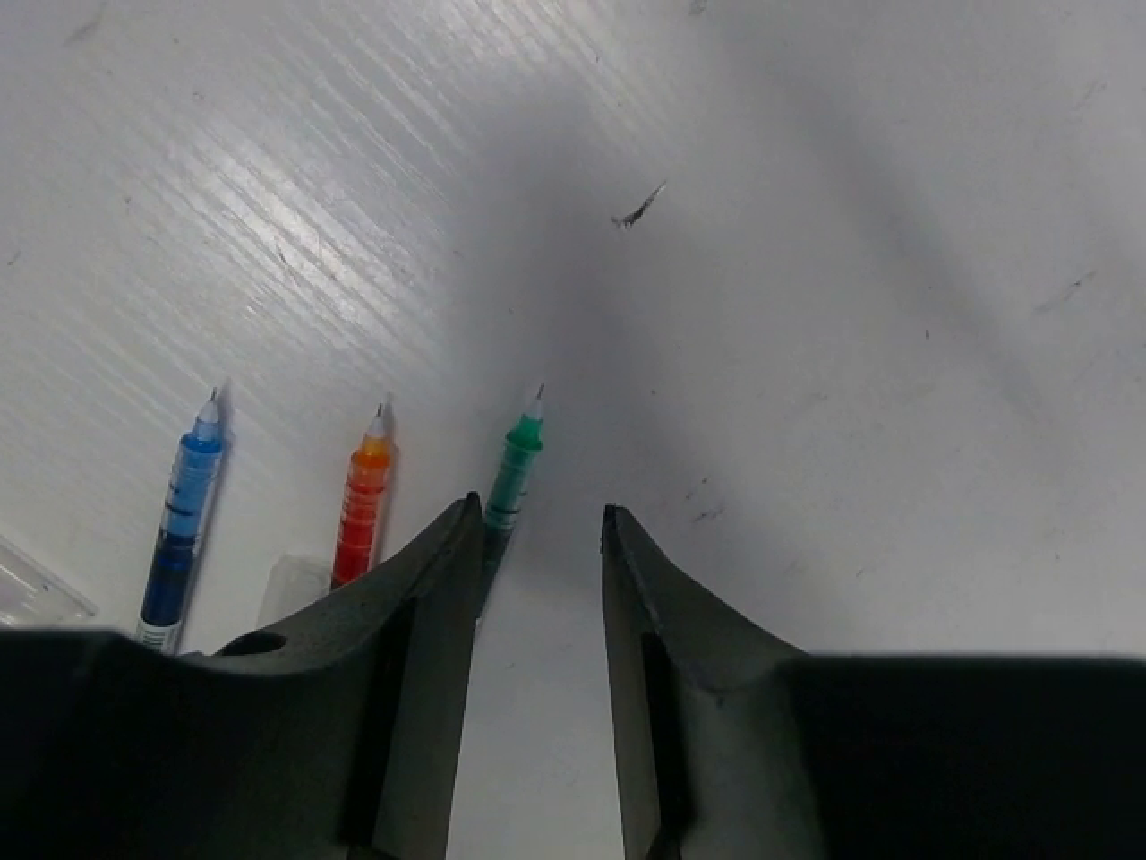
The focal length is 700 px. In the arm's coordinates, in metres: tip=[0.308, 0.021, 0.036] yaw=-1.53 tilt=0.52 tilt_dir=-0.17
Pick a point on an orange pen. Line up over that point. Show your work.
Orange pen: at (371, 457)
Spot straight below the gripper: (535, 468)
Gap right in the image ~ -0.039 m
Gap up in the image ~ 0.006 m
Image right, in the arm's axes = (cos(yaw), sin(yaw)) = (cos(-1.53), sin(-1.53)) = (0.041, -0.999)
Image up, in the arm's axes = (-sin(yaw), cos(yaw)) = (0.999, 0.041)
Move = gap right * image right + gap up * image up = -0.039 * (0.041, -0.999) + 0.006 * (0.999, 0.041) = (0.004, 0.039) m
Target = tip + move = (0.308, 0.021) + (0.004, 0.039) = (0.312, 0.060) m
Length of the move = sqrt(0.004**2 + 0.039**2) = 0.039 m
Lined up before moving (within 0.02 m)? 0.039 >= 0.02, so no
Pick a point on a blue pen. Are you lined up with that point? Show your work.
Blue pen: at (201, 447)
Spot straight below the gripper: (535, 468)
Gap right in the image ~ -0.077 m
Gap up in the image ~ 0.010 m
Image right, in the arm's axes = (cos(yaw), sin(yaw)) = (cos(-1.53), sin(-1.53)) = (0.041, -0.999)
Image up, in the arm's axes = (-sin(yaw), cos(yaw)) = (0.999, 0.041)
Move = gap right * image right + gap up * image up = -0.077 * (0.041, -0.999) + 0.010 * (0.999, 0.041) = (0.007, 0.077) m
Target = tip + move = (0.308, 0.021) + (0.007, 0.077) = (0.315, 0.098) m
Length of the move = sqrt(0.007**2 + 0.077**2) = 0.077 m
Lined up (within 0.02 m)? 0.077 >= 0.02, so no
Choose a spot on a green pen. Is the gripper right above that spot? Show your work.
Green pen: at (523, 439)
Spot straight below the gripper: (535, 468)
Gap right in the image ~ -0.003 m
Gap up in the image ~ 0.008 m
Image right, in the arm's axes = (cos(yaw), sin(yaw)) = (cos(-1.53), sin(-1.53)) = (0.041, -0.999)
Image up, in the arm's axes = (-sin(yaw), cos(yaw)) = (0.999, 0.041)
Move = gap right * image right + gap up * image up = -0.003 * (0.041, -0.999) + 0.008 * (0.999, 0.041) = (0.008, 0.003) m
Target = tip + move = (0.308, 0.021) + (0.008, 0.003) = (0.316, 0.024) m
Length of the move = sqrt(0.008**2 + 0.003**2) = 0.009 m
Lined up (within 0.02 m)? 0.009 < 0.02, so yes
